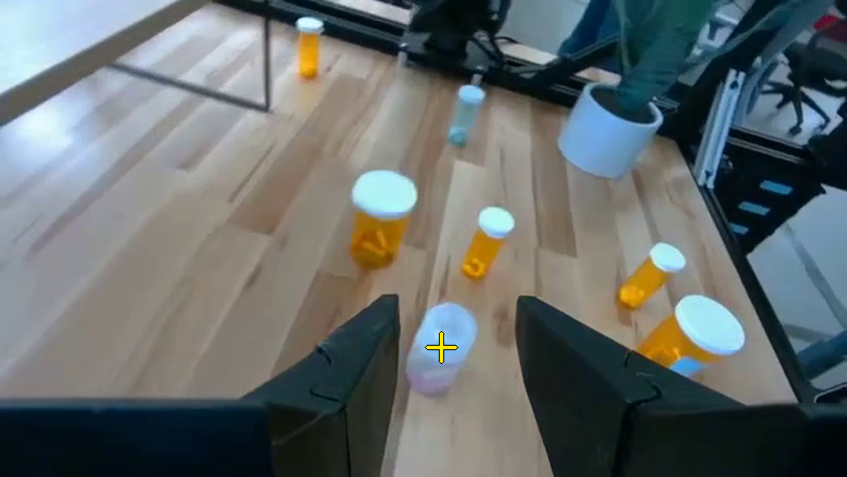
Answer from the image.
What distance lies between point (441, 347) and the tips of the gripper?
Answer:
144 mm
